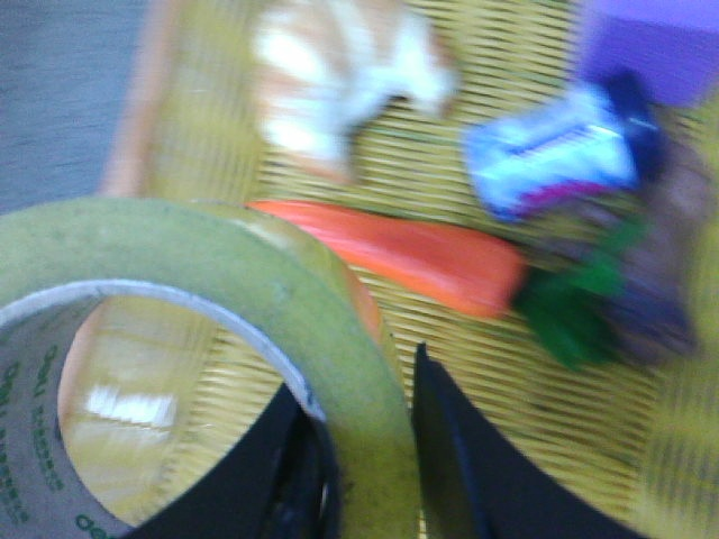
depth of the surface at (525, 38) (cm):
29.3
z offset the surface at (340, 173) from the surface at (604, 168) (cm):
4.2
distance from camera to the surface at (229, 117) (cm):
27.7
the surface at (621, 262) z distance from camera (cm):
25.1
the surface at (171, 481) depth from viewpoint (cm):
27.0
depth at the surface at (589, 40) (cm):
23.6
